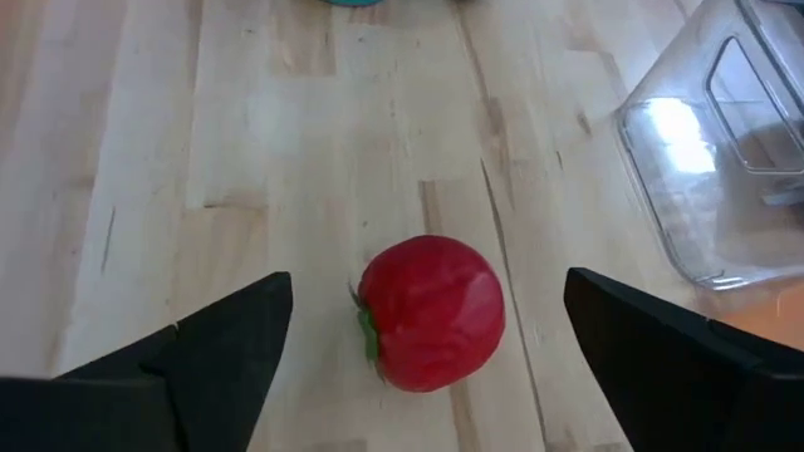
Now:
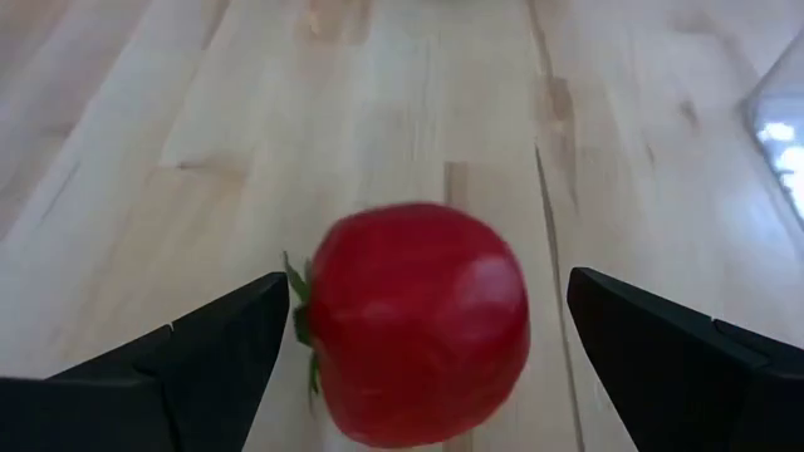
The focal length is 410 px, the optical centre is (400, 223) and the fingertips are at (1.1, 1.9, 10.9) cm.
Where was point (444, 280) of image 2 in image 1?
[457, 293]
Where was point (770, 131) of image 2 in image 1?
[636, 135]
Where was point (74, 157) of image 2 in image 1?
[107, 208]
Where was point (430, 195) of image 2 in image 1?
[412, 211]
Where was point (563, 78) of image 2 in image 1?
[495, 97]
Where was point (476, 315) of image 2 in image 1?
[478, 310]
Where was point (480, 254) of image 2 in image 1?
[478, 275]
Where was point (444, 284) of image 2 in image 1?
[457, 295]
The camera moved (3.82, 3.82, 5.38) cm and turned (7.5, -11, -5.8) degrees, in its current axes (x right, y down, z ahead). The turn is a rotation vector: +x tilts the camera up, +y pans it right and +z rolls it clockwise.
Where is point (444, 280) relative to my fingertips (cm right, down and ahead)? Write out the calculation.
Same point in image 1: (457, 293)
Lens distortion: small
Without the rotation = (457, 293) rotated by (-7.5, 11, 5.8) degrees = (533, 365)
Parallax in x = 533 - 444 = 89 px
Pixels from centre = 533 - 400 = 133 px
Depth = (focal length * move right - pixels from centre * move ahead) / parallax = (410 * 3.82 - 133 * 5.38) / 89 = (1566.2 - 715.54) / 89 = 850.66 / 89 = 9.6 cm
Right of the camera = (x - centre x) * depth / focal length = (444 - 400) * 9.6 / 410 = 1.0 cm
Down from the camera = (y - centre y) * depth / focal length = (280 - 223) * 9.6 / 410 = 1.3 cm
Offset = (right, down, depth) - fingertips = (1.0, 1.3, 9.6) - (1.1, 1.9, 10.9) = (-0.1, -0.6, -1.3) cm
Would the fingertips close on that exact spot? yes
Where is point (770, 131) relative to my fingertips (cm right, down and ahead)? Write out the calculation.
Same point in image 1: (636, 135)
Lens distortion: small
Without the rotation = (636, 135) rotated by (-7.5, 11, 5.8) degrees = (756, 213)
Parallax in y = 213 - 131 = 82 px
Pixels from centre = 213 - 223 = -10 px
Depth = (focal length * move down - pixels from centre * move ahead) / parallax = (410 * 3.82 - (-10) * 5.38) / 82 = (1566.2 - (-53.8)) / 82 = 1620 / 82 = 19.8 cm
Right of the camera: about 18.2 cm
Down from the camera: about -4.5 cm
Offset = (right, down, depth) - fingertips = (18.2, -4.5, 19.8) - (1.1, 1.9, 10.9) = (17.1, -6.4, 8.9) cm
Would the fingertips close on that exact spot? no
